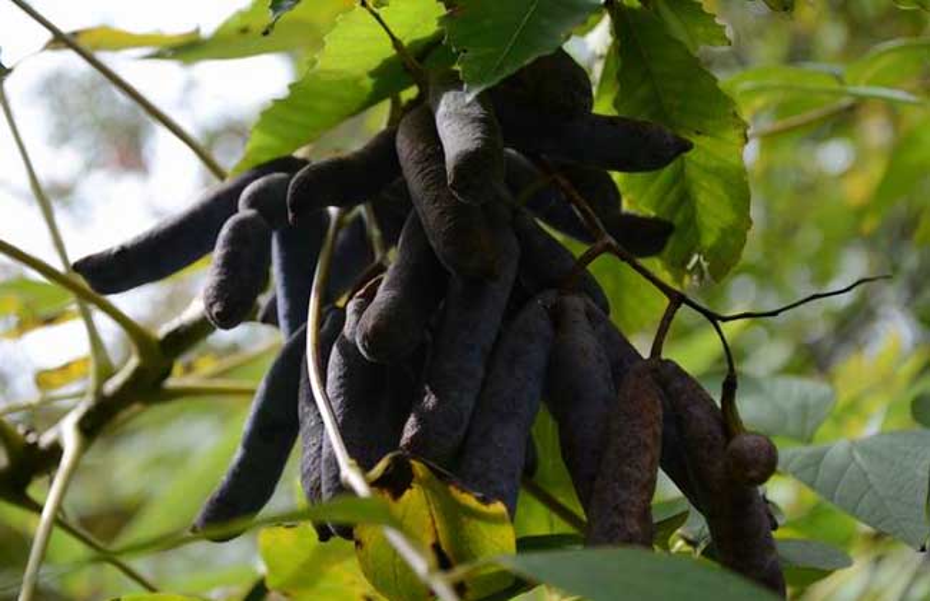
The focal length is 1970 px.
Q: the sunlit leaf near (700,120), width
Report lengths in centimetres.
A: 4.8 cm
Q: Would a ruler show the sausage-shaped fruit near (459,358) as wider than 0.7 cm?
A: yep
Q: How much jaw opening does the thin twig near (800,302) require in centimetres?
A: 0.2 cm
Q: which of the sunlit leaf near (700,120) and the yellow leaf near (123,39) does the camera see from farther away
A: the yellow leaf
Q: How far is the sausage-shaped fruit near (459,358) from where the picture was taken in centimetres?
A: 61.7 cm
